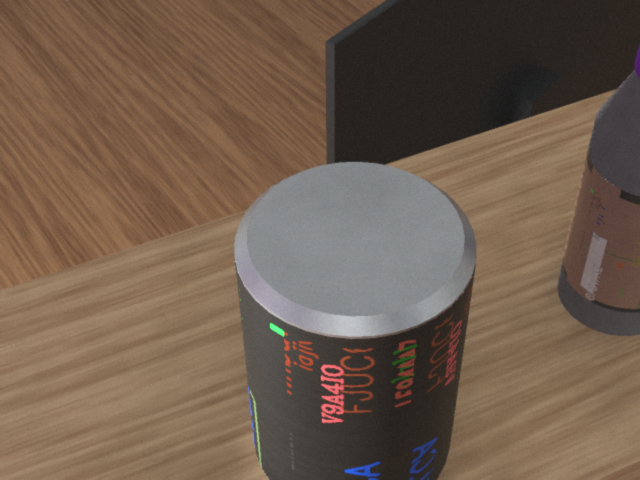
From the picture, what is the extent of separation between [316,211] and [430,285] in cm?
4.5

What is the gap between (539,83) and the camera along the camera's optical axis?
95.1 centimetres

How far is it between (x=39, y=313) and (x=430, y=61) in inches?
17.89

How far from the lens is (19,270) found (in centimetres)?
117.4

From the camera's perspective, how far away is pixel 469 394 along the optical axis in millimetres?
397

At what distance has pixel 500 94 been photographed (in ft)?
3.056

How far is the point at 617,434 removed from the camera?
383 millimetres

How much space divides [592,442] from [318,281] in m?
0.151

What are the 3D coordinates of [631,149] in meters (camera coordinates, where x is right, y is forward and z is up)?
(0.110, 0.355, 0.032)

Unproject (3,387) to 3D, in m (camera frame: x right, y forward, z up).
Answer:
(-0.126, 0.402, -0.059)

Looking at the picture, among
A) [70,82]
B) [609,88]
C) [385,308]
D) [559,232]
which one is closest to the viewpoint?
[385,308]

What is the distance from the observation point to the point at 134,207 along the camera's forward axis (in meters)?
1.246

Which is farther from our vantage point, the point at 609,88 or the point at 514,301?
the point at 609,88

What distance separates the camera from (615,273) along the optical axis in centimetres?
39.3

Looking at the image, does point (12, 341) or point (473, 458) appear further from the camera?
point (12, 341)

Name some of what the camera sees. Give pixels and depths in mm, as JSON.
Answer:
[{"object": "can", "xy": [354, 322], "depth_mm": 282}]

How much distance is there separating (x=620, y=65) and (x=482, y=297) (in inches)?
31.80

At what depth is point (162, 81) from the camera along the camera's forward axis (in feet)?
4.687
